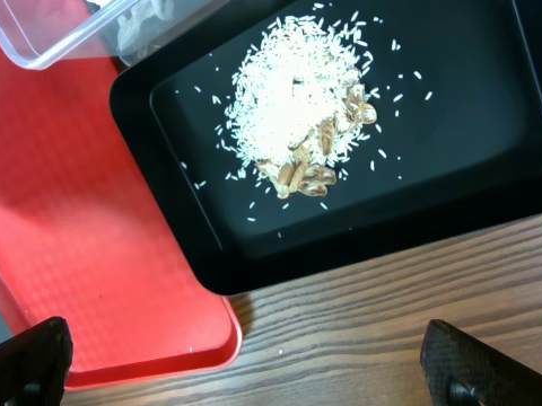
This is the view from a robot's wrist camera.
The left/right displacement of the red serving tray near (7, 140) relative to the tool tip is 0.239 meters left.
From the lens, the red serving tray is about 0.361 meters away.
